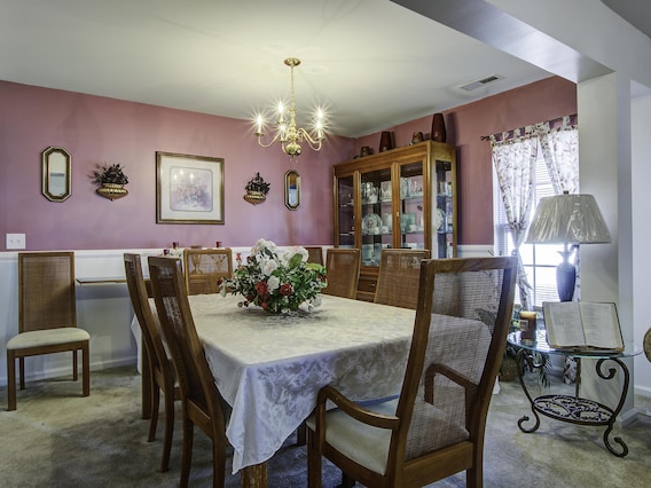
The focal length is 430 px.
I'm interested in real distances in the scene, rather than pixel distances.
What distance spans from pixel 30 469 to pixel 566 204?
3091mm

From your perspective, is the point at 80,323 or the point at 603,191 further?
the point at 80,323

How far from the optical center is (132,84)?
3492mm

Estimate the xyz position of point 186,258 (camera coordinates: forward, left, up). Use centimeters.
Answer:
(335, 109, -11)

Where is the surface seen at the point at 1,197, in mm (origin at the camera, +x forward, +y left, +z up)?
(3362, 2572, 369)

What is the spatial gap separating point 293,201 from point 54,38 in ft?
9.03

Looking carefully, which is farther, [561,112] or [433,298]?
[561,112]

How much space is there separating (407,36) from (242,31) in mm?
1037

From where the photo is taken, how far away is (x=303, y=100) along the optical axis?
3.98 m

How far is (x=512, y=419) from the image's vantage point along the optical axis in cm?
263

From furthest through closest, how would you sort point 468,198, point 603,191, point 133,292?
point 468,198 → point 603,191 → point 133,292

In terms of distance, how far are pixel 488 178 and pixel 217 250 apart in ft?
8.11

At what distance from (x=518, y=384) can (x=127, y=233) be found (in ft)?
11.6

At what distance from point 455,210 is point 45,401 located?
3679mm

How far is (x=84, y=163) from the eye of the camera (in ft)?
12.2

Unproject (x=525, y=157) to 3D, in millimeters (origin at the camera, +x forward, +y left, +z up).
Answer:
(3594, -1646, 713)

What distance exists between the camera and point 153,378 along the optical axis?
2.28 metres

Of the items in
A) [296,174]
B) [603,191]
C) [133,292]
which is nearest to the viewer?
[133,292]

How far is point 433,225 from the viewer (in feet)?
13.2

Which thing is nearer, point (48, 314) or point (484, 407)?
point (484, 407)

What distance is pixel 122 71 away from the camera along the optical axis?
323 cm

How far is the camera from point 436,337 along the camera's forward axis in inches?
45.4

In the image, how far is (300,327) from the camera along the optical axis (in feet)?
6.11
